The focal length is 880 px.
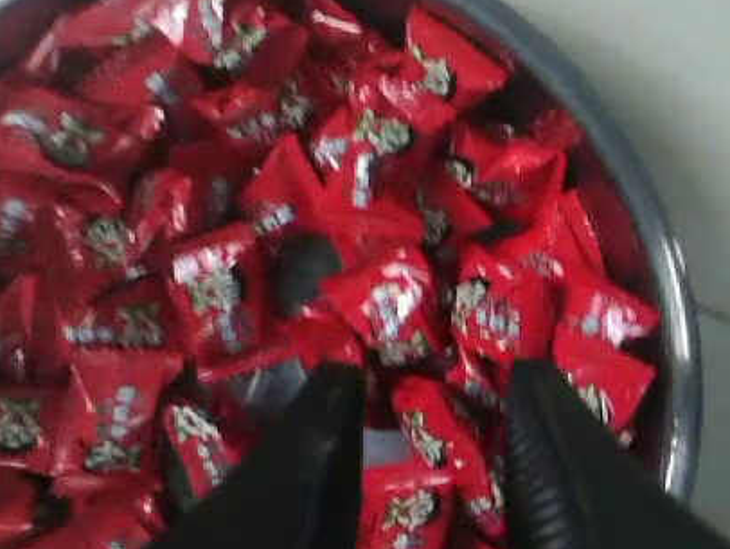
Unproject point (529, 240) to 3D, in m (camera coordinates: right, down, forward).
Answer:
(0.043, -0.009, 0.232)

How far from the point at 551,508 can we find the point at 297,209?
0.522ft

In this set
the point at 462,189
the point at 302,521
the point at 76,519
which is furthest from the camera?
the point at 76,519

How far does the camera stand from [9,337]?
252 mm

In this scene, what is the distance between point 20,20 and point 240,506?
19.2 centimetres

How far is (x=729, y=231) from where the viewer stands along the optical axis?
0.232 meters

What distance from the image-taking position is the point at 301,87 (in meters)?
0.232

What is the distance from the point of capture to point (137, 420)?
24.8 centimetres

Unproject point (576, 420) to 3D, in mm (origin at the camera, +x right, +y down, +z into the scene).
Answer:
(23, 16, 98)

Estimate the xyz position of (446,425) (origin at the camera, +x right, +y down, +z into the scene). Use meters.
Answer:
(0.020, 0.036, 0.219)

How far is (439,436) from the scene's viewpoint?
0.220 meters

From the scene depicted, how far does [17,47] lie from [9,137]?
0.104 ft

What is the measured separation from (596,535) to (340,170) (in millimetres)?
155

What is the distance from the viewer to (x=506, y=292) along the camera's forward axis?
0.724ft

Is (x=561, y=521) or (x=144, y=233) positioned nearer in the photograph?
(x=561, y=521)

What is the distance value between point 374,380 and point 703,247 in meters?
0.095

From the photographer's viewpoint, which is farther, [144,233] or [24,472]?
[24,472]

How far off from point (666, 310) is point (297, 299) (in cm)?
10.4

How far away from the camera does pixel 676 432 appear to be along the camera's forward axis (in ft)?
0.653

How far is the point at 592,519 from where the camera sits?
0.262ft

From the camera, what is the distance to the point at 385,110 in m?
0.221

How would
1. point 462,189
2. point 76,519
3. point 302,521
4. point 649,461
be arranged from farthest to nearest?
point 76,519 > point 462,189 > point 649,461 > point 302,521

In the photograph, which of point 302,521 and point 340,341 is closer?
point 302,521
